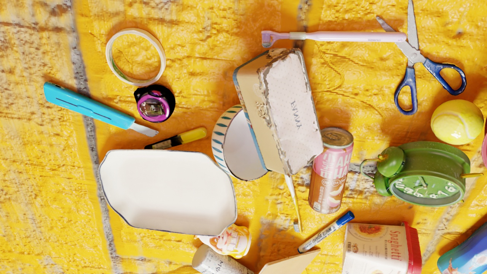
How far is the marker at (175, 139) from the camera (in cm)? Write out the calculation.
Edge pixels: (145, 148), (206, 129)
Physical size parallel to the image plane: about 10.8 cm
Size in the image = sqrt((206 - 145)^2 + (148 - 129)^2) = 64 px
Focal length: about 350 px
Distance = focal length * physical size / size in the image = 350 * 10.8 / 64 = 59.1 cm
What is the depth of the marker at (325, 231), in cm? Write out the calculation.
Edge pixels: (298, 252), (353, 213)
Physical size parallel to the image plane: about 13.3 cm
Size in the image = sqrt((353 - 298)^2 + (252 - 213)^2) = 67 px
Distance = focal length * physical size / size in the image = 350 * 13.3 / 67 = 69.5 cm
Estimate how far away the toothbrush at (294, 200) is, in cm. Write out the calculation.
Edge pixels: (287, 174), (299, 232)
Physical size parallel to the image plane: about 10.9 cm
Size in the image = sqrt((299 - 287)^2 + (232 - 174)^2) = 59 px
Distance = focal length * physical size / size in the image = 350 * 10.9 / 59 = 64.7 cm
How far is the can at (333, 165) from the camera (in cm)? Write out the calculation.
Edge pixels: (338, 127), (319, 213)
Physical size parallel to the image plane: about 14.4 cm
Size in the image = sqrt((338 - 319)^2 + (213 - 127)^2) = 88 px
Distance = focal length * physical size / size in the image = 350 * 14.4 / 88 = 57.3 cm
